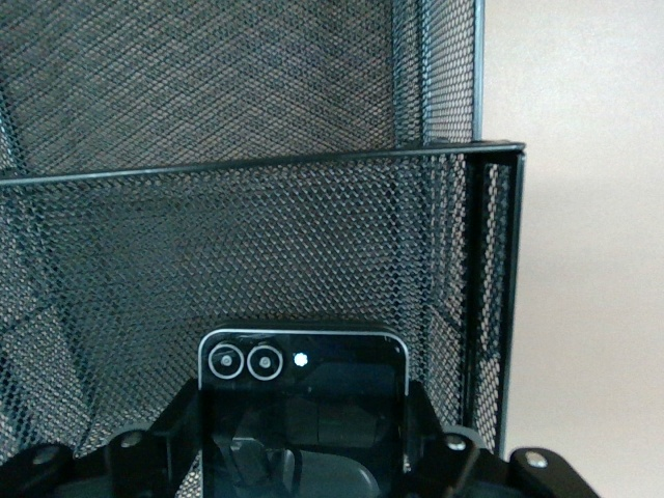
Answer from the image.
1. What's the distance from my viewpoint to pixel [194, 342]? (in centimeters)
28.4cm.
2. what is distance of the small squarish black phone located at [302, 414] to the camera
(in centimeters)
13.9cm.
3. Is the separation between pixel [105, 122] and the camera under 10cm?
No.
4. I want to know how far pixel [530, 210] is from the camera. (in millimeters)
292mm.
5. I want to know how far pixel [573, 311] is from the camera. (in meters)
0.321m.
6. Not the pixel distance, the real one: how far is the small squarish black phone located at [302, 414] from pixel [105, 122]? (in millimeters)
216mm.
